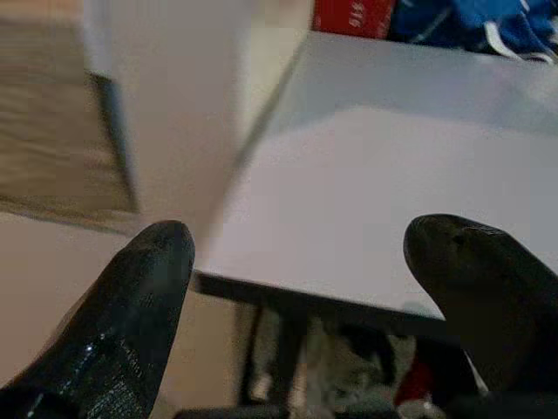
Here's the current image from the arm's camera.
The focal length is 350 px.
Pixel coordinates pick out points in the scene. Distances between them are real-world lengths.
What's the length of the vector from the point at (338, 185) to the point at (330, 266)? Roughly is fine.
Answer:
Roughly 7 cm.
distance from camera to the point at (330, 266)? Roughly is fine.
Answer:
It's roughly 17 cm from the lens.
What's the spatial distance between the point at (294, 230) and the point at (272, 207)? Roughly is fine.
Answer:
Just about 2 cm.
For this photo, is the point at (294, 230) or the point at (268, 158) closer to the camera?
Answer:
Pretty sure it's the point at (294, 230).
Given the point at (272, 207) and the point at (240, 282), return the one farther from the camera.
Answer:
Looks like the point at (272, 207).
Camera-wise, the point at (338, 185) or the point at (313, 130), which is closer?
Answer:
Looks like the point at (338, 185).
